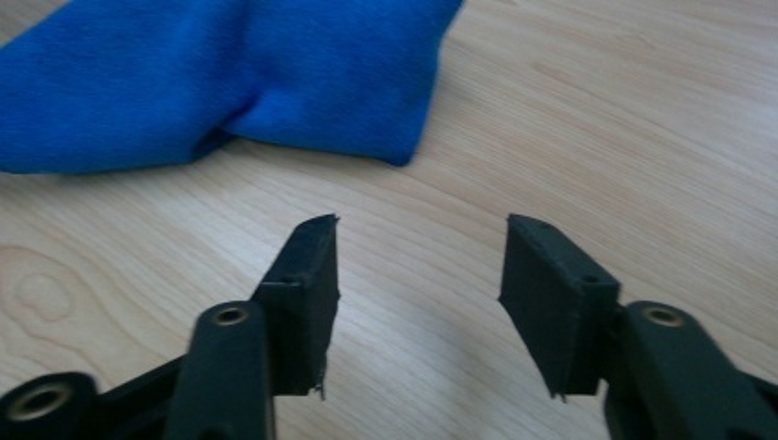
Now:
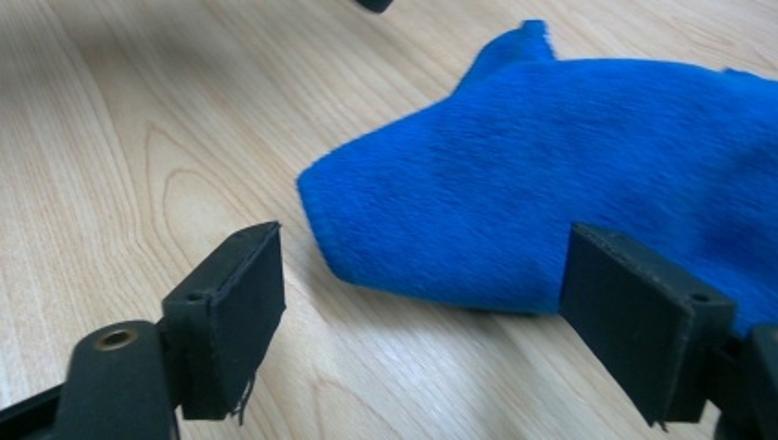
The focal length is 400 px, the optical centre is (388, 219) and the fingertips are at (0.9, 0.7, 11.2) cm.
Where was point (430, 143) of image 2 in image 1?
[31, 51]
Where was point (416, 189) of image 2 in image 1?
[30, 87]
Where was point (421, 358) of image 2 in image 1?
[90, 216]
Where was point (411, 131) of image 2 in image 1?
[15, 45]
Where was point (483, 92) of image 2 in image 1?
[65, 7]
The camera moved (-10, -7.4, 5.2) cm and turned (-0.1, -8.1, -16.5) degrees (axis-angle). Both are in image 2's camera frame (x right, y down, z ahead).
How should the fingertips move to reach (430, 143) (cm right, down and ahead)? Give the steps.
Match in image 1: (31, 51)
Lens distortion: small
Corrected for the turn = (31, 51) rotated by (0.1, 8.1, 16.5) degrees = (175, -12)
Parallax in x = 175 - 430 = -255 px
Pixels from centre = 175 - 388 = -213 px
Depth = (focal length · move right - pixels from centre · move ahead) / parallax = (400 · (-10) - (-213) · 5.2) / (-255) = (-4000 - (-1107.6)) / (-255) = -2892.4 / (-255) = 11.3 cm
Right of the camera = (x - centre x) · depth / focal length = (430 - 388) · 11.3 / 400 = 1.2 cm
Down from the camera = (y - centre y) · depth / focal length = (143 - 219) · 11.3 / 400 = -2.1 cm
From the fingertips = (right, down, depth) - fingertips = (1.2, -2.1, 11.3) - (0.9, 0.7, 11.2) = (0.3, -2.8, 0.1) cm
Between the fingers? no
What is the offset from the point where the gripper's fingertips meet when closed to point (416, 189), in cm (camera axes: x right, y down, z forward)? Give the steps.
Match in image 1: (30, 87)
Lens distortion: small
Corrected for the turn = (30, 87) rotated by (0.1, 8.1, 16.5) degrees = (165, 20)
Parallax in x = 165 - 416 = -251 px
Pixels from centre = 165 - 388 = -223 px
Depth = (focal length · move right - pixels from centre · move ahead) / parallax = (400 · (-10) - (-223) · 5.2) / (-251) = (-4000 - (-1159.6)) / (-251) = -2840.4 / (-251) = 11.3 cm
Right of the camera = (x - centre x) · depth / focal length = (416 - 388) · 11.3 / 400 = 0.8 cm
Down from the camera = (y - centre y) · depth / focal length = (189 - 219) · 11.3 / 400 = -0.8 cm
From the fingertips = (right, down, depth) - fingertips = (0.8, -0.8, 11.3) - (0.9, 0.7, 11.2) = (-0.1, -1.5, 0.1) cm
Between the fingers? maybe
